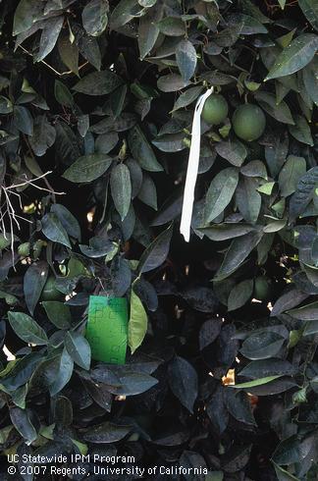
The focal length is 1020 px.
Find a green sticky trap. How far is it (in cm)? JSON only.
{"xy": [107, 329], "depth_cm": 155.5}
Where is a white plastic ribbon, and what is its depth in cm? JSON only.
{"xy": [191, 167], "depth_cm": 143.7}
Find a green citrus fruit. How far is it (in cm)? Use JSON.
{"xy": [248, 122], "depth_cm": 149.1}
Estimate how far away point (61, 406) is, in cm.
156.0
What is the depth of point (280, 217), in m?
1.500
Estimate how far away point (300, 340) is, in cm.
154.5
